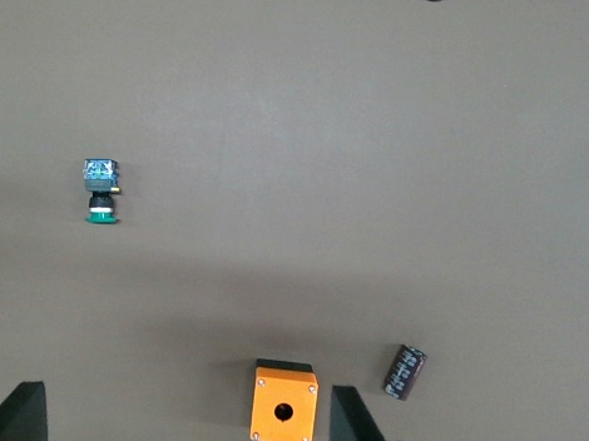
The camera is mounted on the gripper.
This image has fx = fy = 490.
Measured along the approach axis, the fingertips are short of the orange box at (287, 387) by 38.0 centimeters.
I need to move sideways to line up with the orange box, and the move is 8.7 centimeters right.
